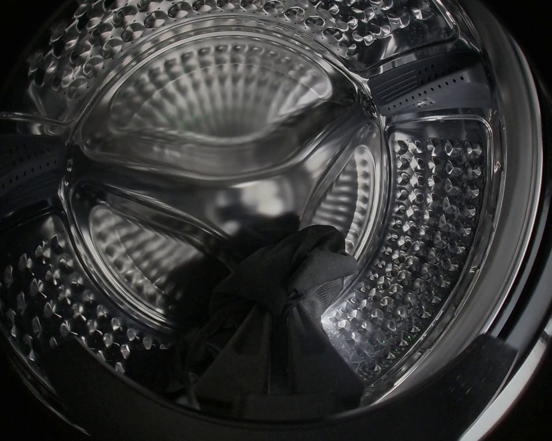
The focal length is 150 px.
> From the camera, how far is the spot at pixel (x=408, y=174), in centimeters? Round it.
Looks like 20 centimeters.
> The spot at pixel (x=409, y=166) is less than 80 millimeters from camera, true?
No.
